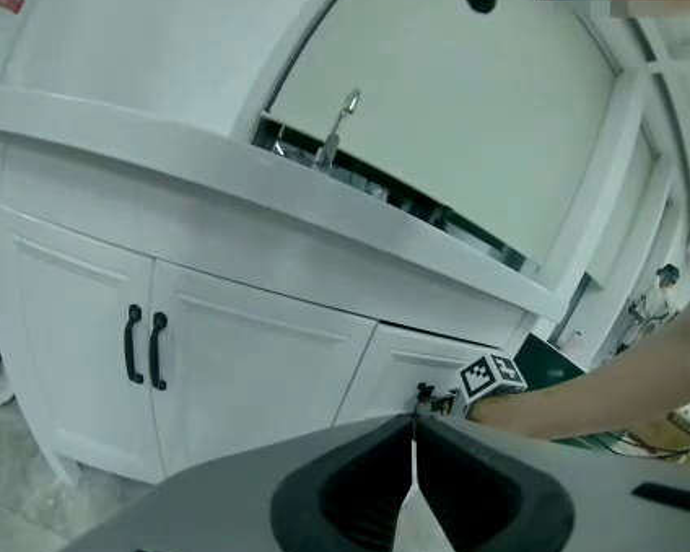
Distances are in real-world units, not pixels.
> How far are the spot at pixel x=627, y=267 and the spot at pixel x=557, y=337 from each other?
About 86.9 cm
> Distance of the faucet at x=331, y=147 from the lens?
About 54.7 cm
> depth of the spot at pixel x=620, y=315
About 137.0 cm
